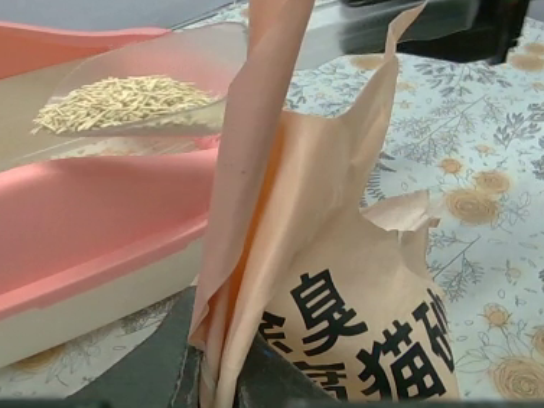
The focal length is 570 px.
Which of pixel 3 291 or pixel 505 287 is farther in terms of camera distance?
pixel 505 287

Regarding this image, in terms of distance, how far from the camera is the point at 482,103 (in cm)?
62.3

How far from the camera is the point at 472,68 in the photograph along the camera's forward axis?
26.71 inches

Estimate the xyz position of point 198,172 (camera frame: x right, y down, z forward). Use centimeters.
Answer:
(-4.6, -2.0, 35.3)

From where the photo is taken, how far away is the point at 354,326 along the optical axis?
0.551ft

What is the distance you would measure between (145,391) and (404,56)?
676 millimetres

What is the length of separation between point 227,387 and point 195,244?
0.922 feet

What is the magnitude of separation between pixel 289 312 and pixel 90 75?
17.32 inches

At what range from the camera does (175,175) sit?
0.343m

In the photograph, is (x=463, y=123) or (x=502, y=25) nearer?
(x=502, y=25)

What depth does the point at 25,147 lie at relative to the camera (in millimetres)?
529

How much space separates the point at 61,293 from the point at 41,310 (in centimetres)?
2.1

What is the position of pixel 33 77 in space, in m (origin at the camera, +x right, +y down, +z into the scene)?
(-0.220, -0.117, 0.510)

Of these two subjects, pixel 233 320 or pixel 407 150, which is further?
pixel 407 150

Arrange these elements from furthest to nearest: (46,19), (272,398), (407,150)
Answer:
(46,19), (407,150), (272,398)

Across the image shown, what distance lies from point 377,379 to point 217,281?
9.2 centimetres

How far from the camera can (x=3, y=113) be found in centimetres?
50.7

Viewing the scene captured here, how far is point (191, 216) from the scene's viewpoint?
0.358m

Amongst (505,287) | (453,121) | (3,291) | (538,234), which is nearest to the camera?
(3,291)

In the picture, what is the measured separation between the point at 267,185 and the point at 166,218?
0.260 metres

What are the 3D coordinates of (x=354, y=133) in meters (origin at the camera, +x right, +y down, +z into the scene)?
(0.017, -0.015, 0.124)

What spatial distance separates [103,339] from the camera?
15.21 inches

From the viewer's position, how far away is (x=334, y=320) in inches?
6.47
